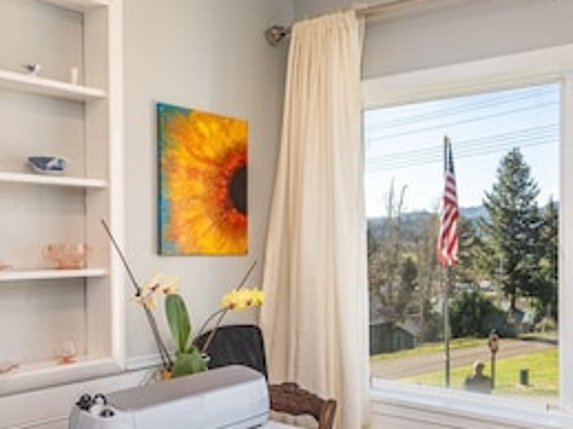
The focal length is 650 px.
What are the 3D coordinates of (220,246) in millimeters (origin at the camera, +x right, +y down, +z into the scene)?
(-268, 141, 2776)

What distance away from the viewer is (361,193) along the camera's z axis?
274cm

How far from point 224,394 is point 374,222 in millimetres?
1325

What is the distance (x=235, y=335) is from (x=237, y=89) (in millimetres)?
1064

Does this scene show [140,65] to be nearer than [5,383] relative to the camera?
No

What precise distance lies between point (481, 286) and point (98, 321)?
1505mm

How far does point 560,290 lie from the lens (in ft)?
7.77

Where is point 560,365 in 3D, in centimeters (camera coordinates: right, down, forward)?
(105, 58, 237)

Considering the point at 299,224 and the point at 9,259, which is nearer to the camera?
the point at 9,259

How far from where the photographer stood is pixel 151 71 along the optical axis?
2.57m

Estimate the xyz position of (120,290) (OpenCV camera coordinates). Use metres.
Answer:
(-0.59, 0.28, 2.39)

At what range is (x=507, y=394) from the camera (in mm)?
2539

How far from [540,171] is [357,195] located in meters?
0.74

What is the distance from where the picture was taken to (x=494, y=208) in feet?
8.55

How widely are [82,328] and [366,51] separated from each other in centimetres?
162

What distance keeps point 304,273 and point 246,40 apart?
1.06m

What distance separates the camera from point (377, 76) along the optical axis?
9.22 ft

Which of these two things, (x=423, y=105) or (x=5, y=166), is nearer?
(x=5, y=166)

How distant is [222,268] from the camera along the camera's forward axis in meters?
2.81

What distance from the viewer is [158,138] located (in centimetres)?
257

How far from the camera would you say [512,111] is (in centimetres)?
257
